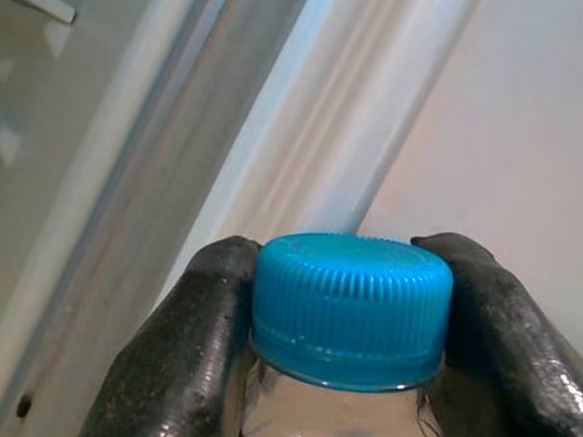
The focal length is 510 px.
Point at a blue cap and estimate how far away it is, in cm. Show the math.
Position in the image: (350, 310)
Edge pixels: (253, 300), (447, 324)
Span in pixels = sqrt((447 - 253)^2 + (324 - 300)^2) = 195 px
True span ≈ 2.8 cm
Distance from the camera = focal length * true span / span in pixels = 510 * 2.8 / 195 = 7.3 cm
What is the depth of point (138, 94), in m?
0.199
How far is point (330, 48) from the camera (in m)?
0.144
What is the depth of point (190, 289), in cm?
7.1
